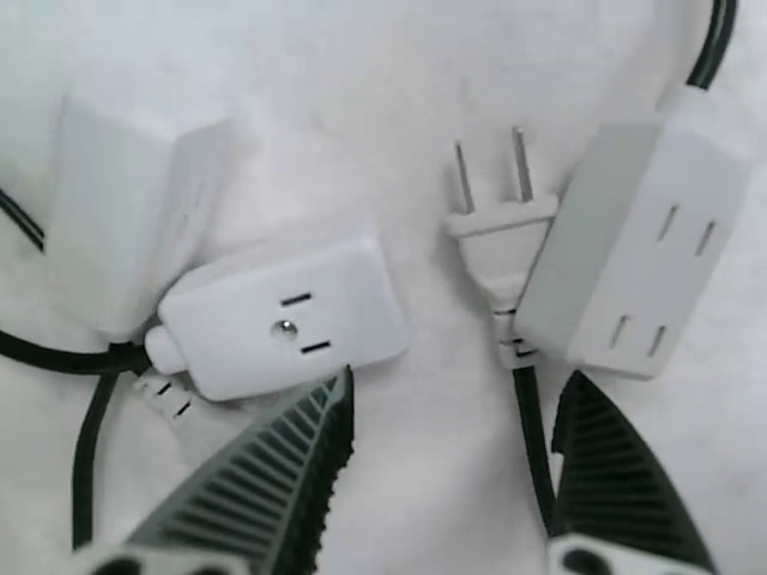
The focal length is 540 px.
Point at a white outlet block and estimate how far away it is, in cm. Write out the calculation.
Location: (653, 198)
Edges: (582, 367), (700, 92)
Span in pixels = sqrt((700 - 582)^2 + (367 - 92)^2) = 299 px
Actual span ≈ 5.5 cm
Depth = focal length * actual span / span in pixels = 540 * 5.5 / 299 = 9.9 cm
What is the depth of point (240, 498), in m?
0.09
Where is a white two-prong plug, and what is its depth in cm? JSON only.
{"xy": [499, 234], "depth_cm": 11.1}
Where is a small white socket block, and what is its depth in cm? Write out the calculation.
Location: (302, 306)
Edges: (147, 349), (390, 279)
Span in pixels = sqrt((390 - 147)^2 + (349 - 279)^2) = 253 px
Actual span ≈ 5.6 cm
Depth = focal length * actual span / span in pixels = 540 * 5.6 / 253 = 12.0 cm
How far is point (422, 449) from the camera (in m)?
0.14
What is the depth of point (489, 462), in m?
0.14
